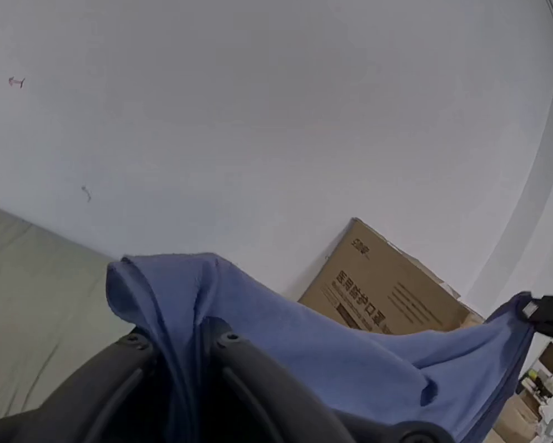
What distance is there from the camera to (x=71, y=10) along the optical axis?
1.933 feet

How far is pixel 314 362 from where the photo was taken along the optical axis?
158 mm

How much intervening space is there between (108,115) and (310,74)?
643 millimetres

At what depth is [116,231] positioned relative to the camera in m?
0.905

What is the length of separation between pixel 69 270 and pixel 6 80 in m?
0.584

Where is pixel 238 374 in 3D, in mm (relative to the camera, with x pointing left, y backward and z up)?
(8, -80, -42)

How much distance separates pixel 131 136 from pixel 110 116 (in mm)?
86

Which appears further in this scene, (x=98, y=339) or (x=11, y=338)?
(x=98, y=339)

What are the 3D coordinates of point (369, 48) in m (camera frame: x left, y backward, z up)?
(-0.365, -0.998, 0.585)

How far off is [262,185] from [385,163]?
1.740 ft

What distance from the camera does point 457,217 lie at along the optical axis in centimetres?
157.6

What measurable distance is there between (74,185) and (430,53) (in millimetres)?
1416

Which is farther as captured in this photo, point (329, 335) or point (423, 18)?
point (423, 18)

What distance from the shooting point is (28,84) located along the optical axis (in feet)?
2.028

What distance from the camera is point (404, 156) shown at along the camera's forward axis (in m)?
1.250

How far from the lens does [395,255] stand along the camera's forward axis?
105.2 centimetres

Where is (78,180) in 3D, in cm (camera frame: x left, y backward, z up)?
(57.4, -79.3, 11.6)

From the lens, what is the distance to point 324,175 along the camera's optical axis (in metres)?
1.125

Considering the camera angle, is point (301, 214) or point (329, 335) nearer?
point (329, 335)

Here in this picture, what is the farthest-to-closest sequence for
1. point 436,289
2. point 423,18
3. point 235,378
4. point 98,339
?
point 423,18 > point 436,289 > point 98,339 > point 235,378

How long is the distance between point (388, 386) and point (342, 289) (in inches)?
40.89

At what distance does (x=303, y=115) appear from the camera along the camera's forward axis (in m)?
1.000

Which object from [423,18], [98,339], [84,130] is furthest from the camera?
[423,18]
